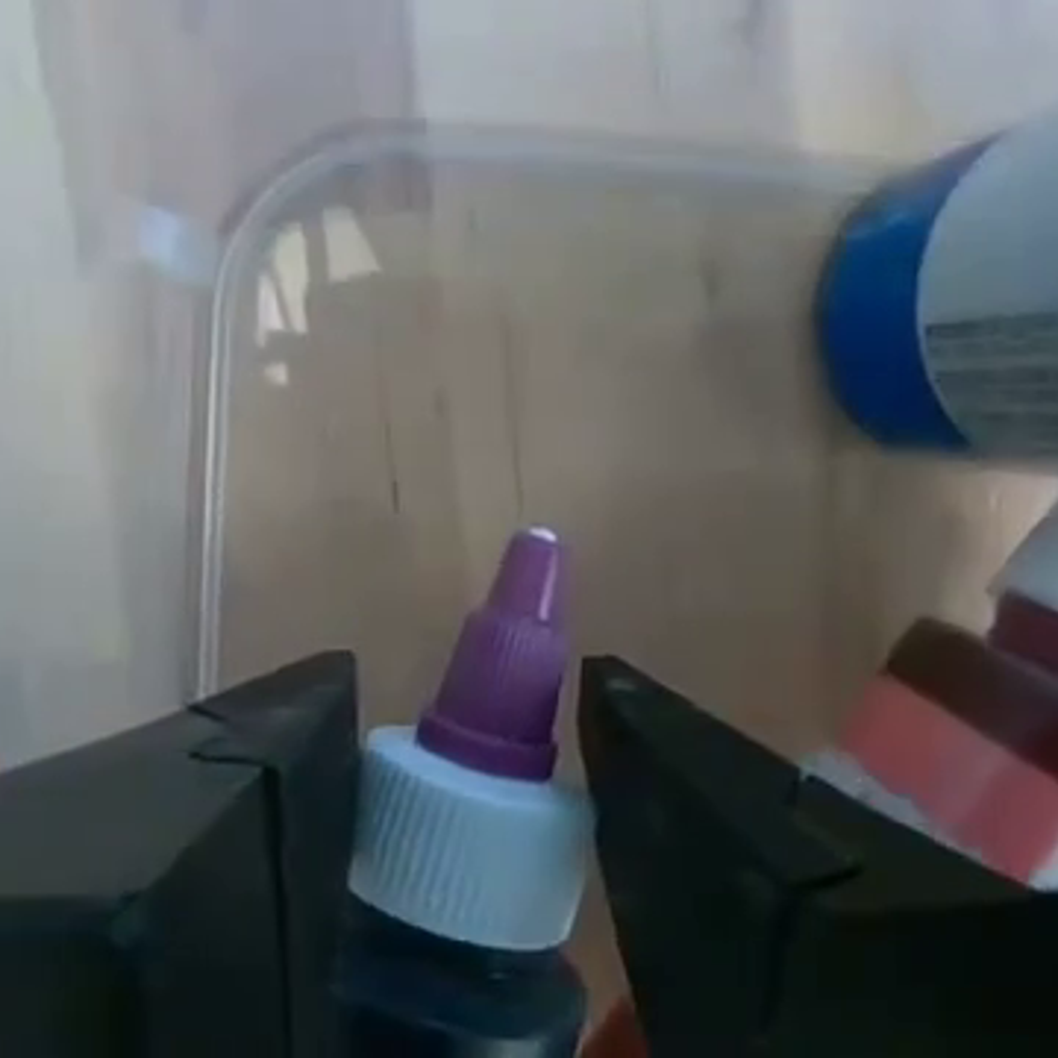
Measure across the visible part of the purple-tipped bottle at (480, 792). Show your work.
Actual size: about 2.2 cm
Edge pixels: (363, 789), (580, 795)
Size in the image = sqrt((580 - 363)^2 + (795 - 789)^2) = 217 px
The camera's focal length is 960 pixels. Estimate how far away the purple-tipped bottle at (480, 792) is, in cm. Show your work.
Distance = focal length * actual size / size in the image = 960 * 2.2 / 217 = 9.7 cm
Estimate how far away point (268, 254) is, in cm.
11.1
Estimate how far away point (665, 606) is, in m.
0.119
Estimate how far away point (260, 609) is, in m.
0.118
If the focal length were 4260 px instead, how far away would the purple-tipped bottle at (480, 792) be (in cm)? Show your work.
Distance = focal length * actual size / size in the image = 4260 * 2.2 / 217 = 43.2 cm
